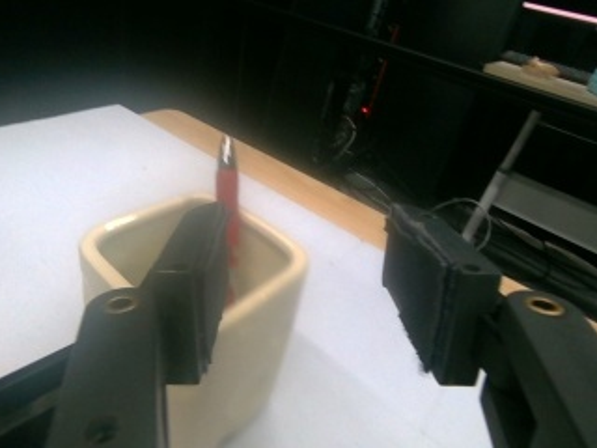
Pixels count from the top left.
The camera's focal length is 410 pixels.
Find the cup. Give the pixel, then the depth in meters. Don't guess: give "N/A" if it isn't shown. <254, 308>, 0.157 meters
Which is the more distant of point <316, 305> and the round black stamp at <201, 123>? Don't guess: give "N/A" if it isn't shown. N/A
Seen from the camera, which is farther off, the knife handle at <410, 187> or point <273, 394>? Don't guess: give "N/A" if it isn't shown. N/A
